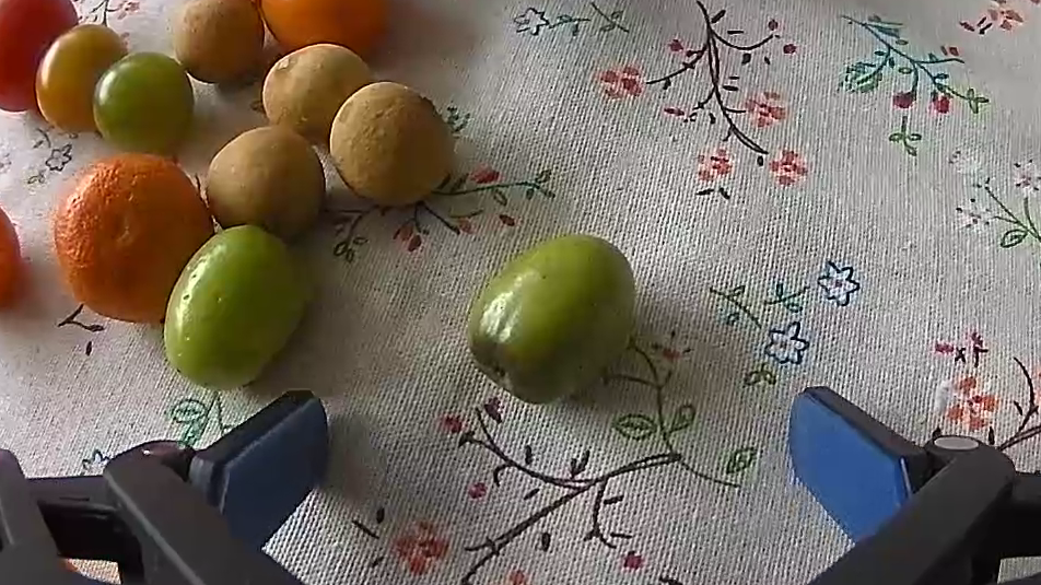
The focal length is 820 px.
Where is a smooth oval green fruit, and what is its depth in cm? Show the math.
Pixel: (552, 302)
Edges: (494, 380), (621, 253)
Apparent size = sqrt((621 - 494)**2 + (380 - 253)**2) = 180 px
Physical size ~ 3.3 cm
Distance from the camera = focal length * physical size / apparent size = 820 * 3.3 / 180 = 15.0 cm
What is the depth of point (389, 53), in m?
0.202
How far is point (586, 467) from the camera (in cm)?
14.7
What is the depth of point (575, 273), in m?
0.145
